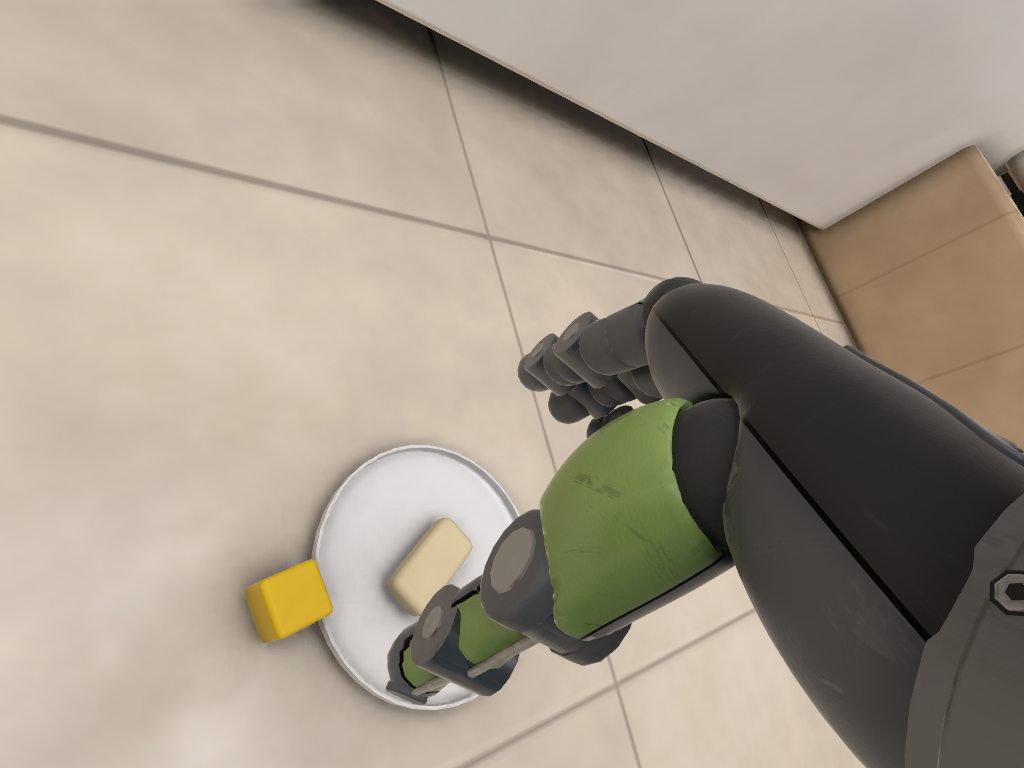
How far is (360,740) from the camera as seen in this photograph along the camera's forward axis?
30.3cm

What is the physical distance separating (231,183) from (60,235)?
0.113 m

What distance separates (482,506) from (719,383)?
33.5 centimetres

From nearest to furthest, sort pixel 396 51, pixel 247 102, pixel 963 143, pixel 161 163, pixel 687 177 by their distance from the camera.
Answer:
pixel 161 163
pixel 247 102
pixel 396 51
pixel 687 177
pixel 963 143

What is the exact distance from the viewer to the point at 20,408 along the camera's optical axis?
26.9 cm

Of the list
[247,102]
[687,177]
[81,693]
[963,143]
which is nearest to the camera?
[81,693]

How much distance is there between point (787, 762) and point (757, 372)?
1.934ft

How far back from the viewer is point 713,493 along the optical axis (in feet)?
0.272

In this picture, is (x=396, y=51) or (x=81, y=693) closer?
(x=81, y=693)

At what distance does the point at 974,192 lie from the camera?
1.023 metres

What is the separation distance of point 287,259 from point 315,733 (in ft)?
0.953

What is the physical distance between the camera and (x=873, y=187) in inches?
42.85

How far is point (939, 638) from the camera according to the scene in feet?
0.174

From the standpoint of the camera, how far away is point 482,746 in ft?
1.128

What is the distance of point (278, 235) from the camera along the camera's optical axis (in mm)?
398

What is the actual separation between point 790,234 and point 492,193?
88.3cm

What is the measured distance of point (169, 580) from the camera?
27.9cm

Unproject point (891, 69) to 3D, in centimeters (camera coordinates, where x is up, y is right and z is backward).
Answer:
(43.1, 52.0, -77.9)

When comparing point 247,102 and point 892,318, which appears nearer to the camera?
point 247,102

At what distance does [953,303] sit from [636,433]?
1247 millimetres

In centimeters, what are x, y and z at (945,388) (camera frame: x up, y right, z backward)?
(-0.8, 80.1, -105.0)

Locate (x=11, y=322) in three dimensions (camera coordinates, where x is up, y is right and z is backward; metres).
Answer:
(0.030, -0.247, -0.280)

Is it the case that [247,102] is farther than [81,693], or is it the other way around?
[247,102]
